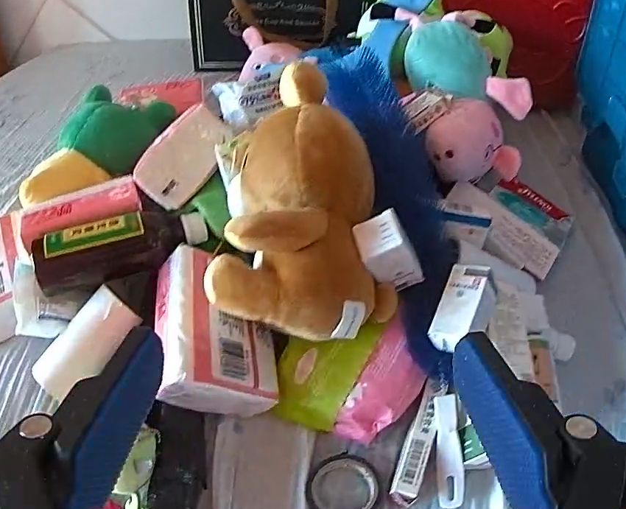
Q: closest to cam between the brown plush bear at x=299, y=203 and the pink pig plush at x=468, y=137?
A) the pink pig plush
B) the brown plush bear
A: B
Q: closest to cam between the brown bottle at x=107, y=251 and the red toy case at x=512, y=12?
A) the brown bottle
B) the red toy case
A: A
Q: closest to cam between the green plush at x=107, y=137 and the surface at x=0, y=311?
A) the surface at x=0, y=311
B) the green plush at x=107, y=137
A: A
Q: closest to cam between the surface at x=487, y=95 and the black box at x=277, y=4?
A) the surface at x=487, y=95
B) the black box at x=277, y=4
A: A
